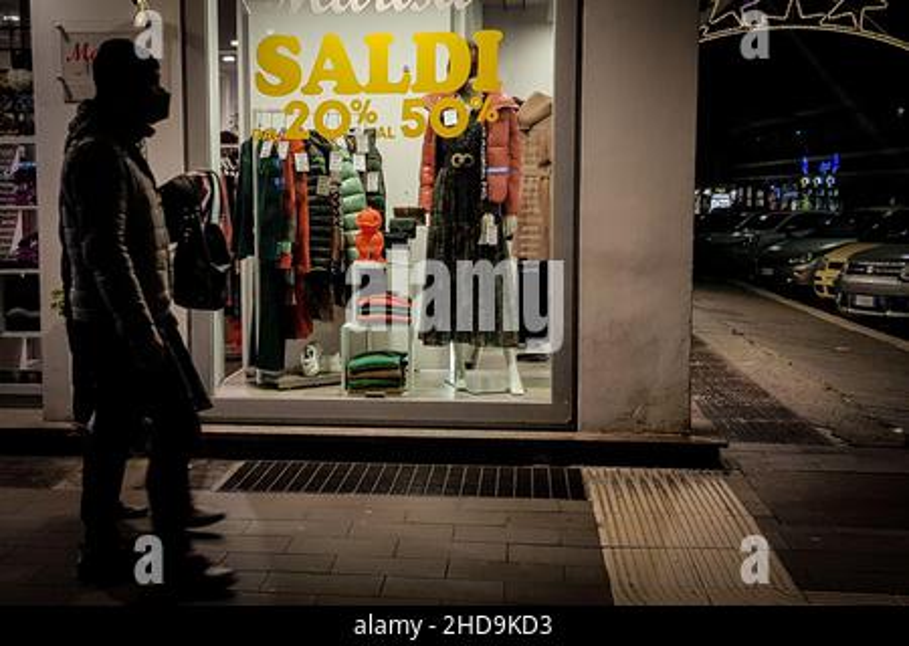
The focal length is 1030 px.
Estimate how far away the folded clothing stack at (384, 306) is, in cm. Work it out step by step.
Edge pixels: (357, 307), (411, 308)
Actual span ≈ 39.1 cm
Apparent span = √((411 - 357)² + (308 - 307)²) = 54 px
Distance = focal length · actual span / apparent span = 1030 · 39.1 / 54 = 745.8 cm
